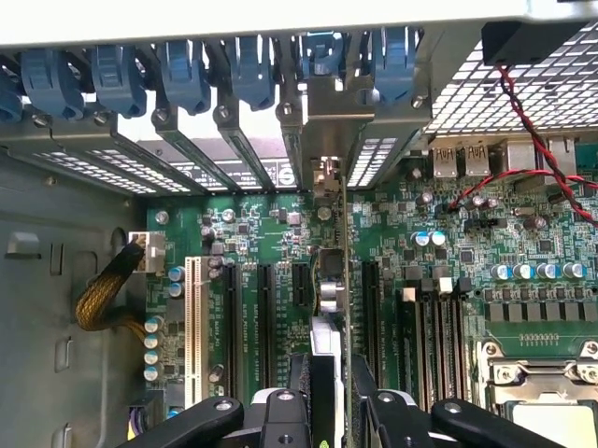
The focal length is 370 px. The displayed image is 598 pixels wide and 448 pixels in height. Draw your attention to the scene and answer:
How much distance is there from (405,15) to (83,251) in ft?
0.572

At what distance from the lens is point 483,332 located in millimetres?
212

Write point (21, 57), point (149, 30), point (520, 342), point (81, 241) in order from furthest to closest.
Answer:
point (520, 342) > point (81, 241) > point (21, 57) > point (149, 30)

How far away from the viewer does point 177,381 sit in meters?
0.217

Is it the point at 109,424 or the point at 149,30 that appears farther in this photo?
the point at 109,424

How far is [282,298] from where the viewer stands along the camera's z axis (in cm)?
22.1

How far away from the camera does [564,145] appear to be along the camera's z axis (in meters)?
0.190

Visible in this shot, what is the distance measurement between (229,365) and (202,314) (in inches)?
1.38

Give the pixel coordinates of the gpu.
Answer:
[330,290]

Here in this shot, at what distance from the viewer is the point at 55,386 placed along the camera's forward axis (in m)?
0.157

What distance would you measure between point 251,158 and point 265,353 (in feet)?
0.396

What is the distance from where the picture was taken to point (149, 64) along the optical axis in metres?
0.112

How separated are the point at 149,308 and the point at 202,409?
13.9 cm

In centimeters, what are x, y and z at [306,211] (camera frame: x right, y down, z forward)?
(0.5, -1.0, 22.5)

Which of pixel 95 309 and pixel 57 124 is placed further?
pixel 95 309

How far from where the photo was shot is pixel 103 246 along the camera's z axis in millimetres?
197

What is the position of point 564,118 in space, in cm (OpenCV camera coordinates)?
(12.4, -5.1, 16.9)

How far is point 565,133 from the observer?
187 millimetres
